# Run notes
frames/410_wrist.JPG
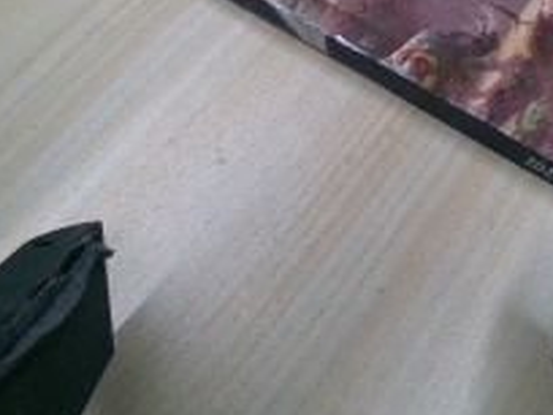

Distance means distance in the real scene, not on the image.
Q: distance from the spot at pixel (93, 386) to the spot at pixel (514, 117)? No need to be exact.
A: Close to 4 inches.
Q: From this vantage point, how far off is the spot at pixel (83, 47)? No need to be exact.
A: 5 inches from the camera.
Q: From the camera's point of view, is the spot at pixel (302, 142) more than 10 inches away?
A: no
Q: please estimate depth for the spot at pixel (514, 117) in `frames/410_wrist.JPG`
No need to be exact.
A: Looks like 5 inches.
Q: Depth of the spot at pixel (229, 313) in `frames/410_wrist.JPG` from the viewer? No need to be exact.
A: Close to 4 inches.
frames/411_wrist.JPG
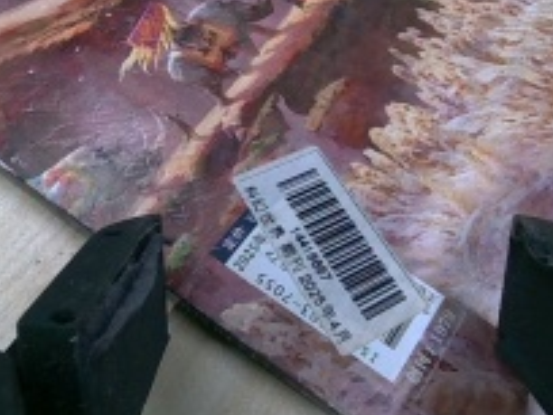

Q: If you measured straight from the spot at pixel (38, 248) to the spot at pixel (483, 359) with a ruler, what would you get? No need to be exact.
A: 3 inches or so.
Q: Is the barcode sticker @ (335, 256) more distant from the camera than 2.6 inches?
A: yes
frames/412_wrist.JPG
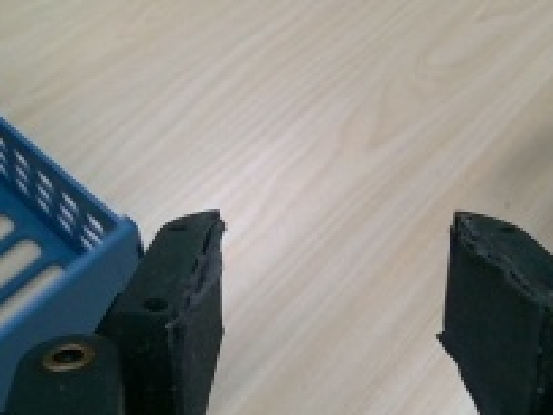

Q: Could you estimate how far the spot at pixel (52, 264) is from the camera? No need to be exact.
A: 12 inches from the camera.
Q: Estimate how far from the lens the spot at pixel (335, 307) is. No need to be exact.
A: That's 12 inches.
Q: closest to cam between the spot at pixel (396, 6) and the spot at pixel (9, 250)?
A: The closer one is the spot at pixel (9, 250).
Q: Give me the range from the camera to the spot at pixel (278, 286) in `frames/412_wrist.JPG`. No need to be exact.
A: It's about 12 inches away.
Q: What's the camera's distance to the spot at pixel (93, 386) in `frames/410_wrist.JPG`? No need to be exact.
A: Roughly 4 inches from the viewpoint.
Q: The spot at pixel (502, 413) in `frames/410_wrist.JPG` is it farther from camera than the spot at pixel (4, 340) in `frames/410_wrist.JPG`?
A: yes
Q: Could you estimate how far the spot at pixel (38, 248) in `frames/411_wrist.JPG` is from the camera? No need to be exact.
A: Roughly 4 inches from the viewpoint.
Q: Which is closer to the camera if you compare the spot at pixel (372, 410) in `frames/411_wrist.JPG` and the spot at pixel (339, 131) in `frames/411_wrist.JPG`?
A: The closer one is the spot at pixel (372, 410) in `frames/411_wrist.JPG`.
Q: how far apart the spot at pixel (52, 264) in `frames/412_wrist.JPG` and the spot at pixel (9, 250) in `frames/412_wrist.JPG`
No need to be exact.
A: They're about 1 inch apart.
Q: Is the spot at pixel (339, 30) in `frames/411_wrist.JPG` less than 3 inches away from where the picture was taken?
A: no
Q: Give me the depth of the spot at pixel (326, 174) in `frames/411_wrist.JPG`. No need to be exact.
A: The camera is 5 inches from the spot at pixel (326, 174) in `frames/411_wrist.JPG`.
